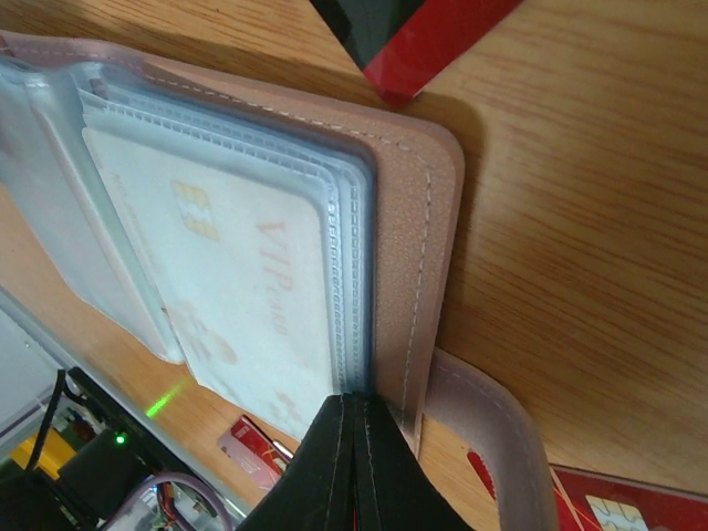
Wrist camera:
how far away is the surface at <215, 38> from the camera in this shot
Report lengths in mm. 66 mm
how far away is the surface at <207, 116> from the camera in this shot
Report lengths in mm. 63 mm
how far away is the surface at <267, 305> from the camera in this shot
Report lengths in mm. 83 mm
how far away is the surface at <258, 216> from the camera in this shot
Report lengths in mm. 68 mm
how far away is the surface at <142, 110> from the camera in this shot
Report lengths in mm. 70 mm
